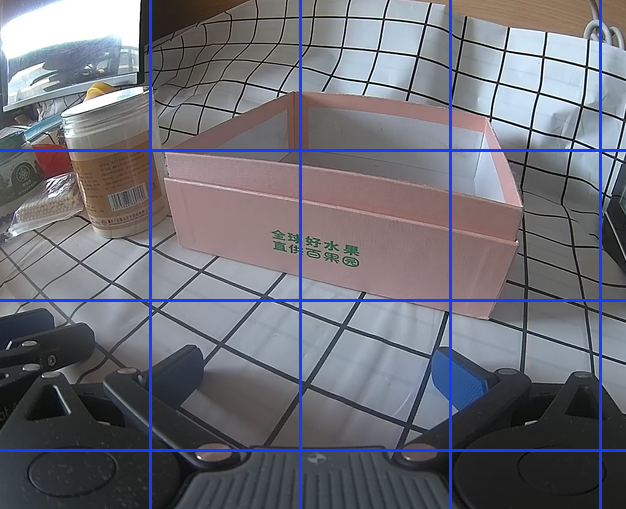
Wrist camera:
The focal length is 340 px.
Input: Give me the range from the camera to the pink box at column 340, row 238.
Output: Roughly 18.4 cm.
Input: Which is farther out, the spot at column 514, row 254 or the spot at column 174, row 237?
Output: The spot at column 174, row 237.
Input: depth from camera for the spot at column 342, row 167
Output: Roughly 33.7 cm.
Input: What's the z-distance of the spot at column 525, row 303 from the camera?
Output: Roughly 19.1 cm.
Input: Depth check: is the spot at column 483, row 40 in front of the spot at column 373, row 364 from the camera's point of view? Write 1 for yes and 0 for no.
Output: 0
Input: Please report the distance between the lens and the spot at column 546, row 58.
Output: Roughly 24.2 cm.
